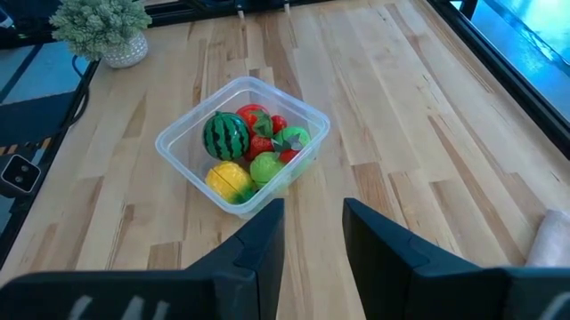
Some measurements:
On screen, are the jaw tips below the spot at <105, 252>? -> No
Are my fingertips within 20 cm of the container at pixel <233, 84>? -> No
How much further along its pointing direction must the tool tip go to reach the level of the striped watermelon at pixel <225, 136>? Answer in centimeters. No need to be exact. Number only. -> 26
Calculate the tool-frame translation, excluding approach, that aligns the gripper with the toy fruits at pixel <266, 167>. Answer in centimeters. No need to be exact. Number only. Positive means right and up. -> -4, -8
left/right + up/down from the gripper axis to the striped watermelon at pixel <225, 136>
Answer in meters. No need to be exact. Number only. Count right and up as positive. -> -0.09, -0.05
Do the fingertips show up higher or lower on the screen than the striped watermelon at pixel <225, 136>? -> Lower
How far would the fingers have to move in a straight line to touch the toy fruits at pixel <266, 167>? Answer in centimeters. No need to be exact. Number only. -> 25
